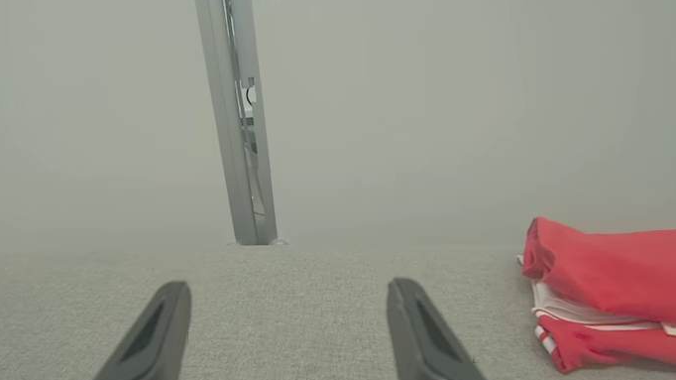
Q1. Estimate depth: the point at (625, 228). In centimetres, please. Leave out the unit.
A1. 73.3

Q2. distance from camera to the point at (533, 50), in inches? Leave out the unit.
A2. 26.5

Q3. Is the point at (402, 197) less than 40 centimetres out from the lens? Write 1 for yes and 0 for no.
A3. 0

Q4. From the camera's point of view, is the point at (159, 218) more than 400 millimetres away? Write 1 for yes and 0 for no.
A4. 1

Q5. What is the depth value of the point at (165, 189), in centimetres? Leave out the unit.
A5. 78.0

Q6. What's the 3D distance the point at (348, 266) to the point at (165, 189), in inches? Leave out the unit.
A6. 17.9

